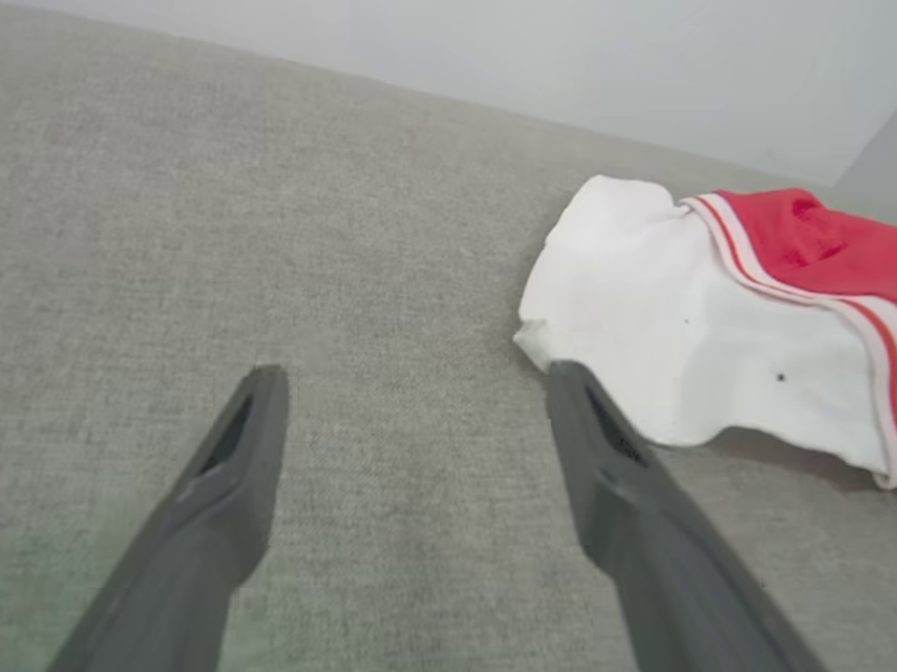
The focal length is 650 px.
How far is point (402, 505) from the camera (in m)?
0.151
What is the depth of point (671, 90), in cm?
59.0
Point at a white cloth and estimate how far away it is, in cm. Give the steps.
Location: (714, 357)
Opposite edges: (547, 242), (888, 464)
Span in pixels = √((888 - 547)² + (464 - 242)²) = 407 px
Physical span ≈ 12.1 cm
Depth = focal length · physical span / span in pixels = 650 · 12.1 / 407 = 19.3 cm
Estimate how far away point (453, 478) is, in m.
0.159
